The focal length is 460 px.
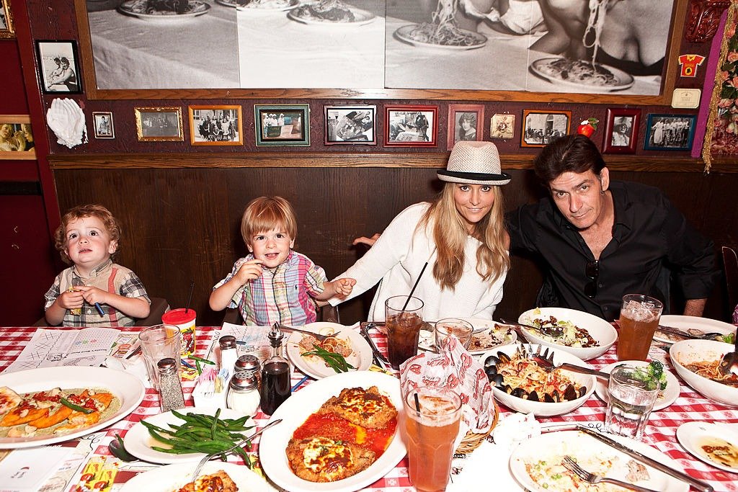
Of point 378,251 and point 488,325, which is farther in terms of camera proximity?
point 378,251

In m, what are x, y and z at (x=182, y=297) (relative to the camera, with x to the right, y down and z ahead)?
(-1.33, 0.37, 3.29)

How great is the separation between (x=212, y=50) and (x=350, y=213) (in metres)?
1.33

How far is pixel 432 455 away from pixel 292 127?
7.99ft

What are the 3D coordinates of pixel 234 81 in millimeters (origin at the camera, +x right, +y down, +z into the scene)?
(-850, -1043, 2904)

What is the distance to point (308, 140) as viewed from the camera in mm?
3041

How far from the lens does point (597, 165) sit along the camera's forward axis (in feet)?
7.06

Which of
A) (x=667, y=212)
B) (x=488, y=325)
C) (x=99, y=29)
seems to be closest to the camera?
(x=488, y=325)

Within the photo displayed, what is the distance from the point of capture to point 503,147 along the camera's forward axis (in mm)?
3111

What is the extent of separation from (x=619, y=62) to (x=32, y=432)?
11.5ft

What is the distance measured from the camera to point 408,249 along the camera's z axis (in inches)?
96.0

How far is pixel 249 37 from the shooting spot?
2.84 metres

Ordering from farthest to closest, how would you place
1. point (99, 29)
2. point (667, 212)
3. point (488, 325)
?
point (99, 29), point (667, 212), point (488, 325)

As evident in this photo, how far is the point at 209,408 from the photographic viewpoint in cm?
126

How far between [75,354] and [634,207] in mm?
2540

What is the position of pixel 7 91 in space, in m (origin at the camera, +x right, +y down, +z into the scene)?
(-2.44, -1.04, 3.11)

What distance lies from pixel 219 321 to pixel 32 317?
1.59 m

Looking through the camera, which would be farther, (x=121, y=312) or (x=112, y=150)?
(x=112, y=150)

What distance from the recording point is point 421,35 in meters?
2.86

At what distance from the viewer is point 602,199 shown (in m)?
2.31

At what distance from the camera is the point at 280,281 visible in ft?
7.77

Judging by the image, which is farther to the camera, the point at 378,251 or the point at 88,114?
the point at 88,114

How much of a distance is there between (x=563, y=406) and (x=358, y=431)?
1.80 ft
